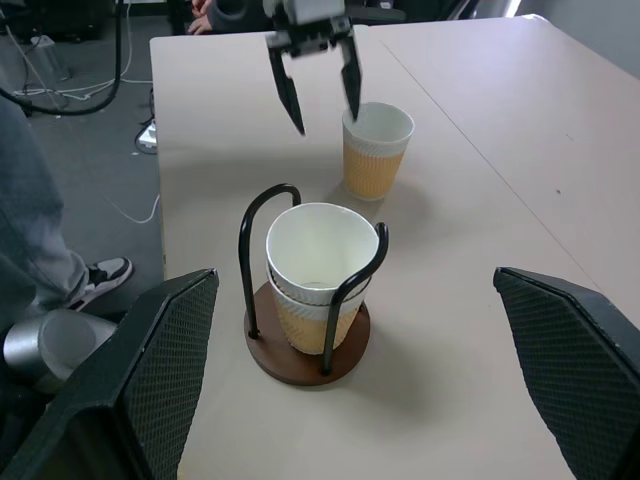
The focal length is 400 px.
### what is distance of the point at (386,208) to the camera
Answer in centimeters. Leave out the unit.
43.1

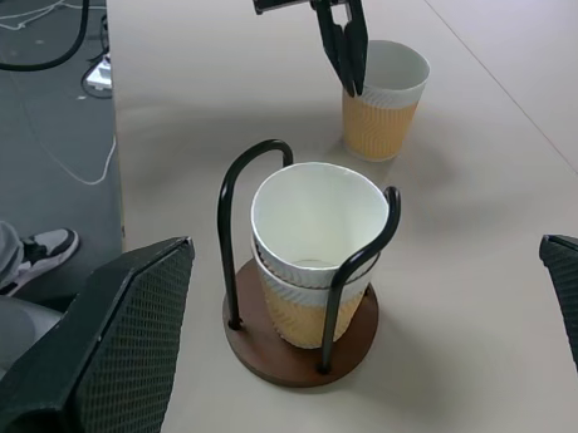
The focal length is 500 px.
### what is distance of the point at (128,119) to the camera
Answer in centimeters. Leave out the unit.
46.4

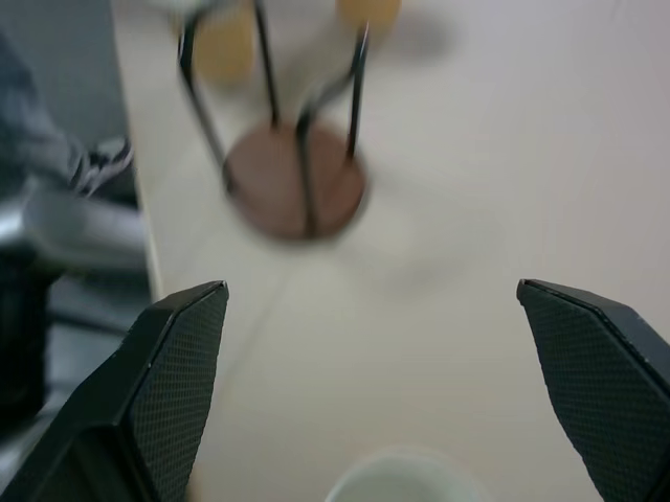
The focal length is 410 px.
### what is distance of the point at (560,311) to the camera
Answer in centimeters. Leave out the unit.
8.6

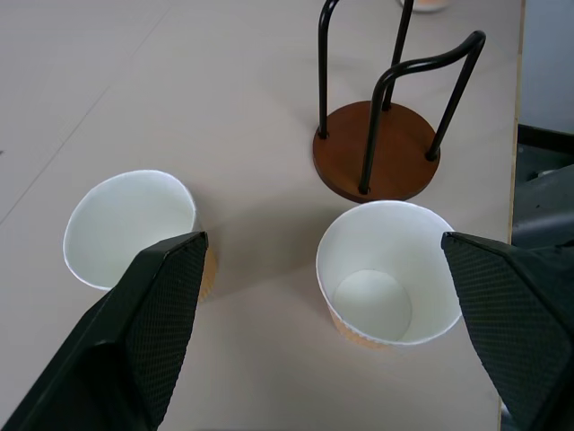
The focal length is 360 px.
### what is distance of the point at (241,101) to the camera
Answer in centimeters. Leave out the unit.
34.9

